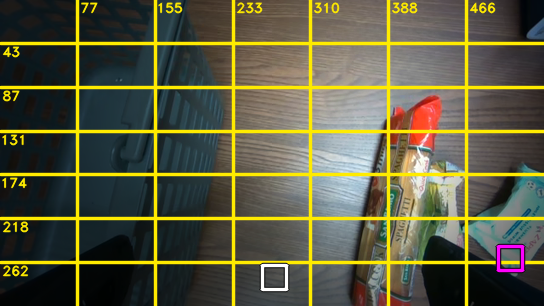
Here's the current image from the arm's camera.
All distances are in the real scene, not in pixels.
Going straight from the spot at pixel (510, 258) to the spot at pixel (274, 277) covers 12.2 inches.
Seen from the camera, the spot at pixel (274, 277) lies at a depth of 15.5 inches.
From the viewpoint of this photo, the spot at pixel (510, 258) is 13.9 inches away.
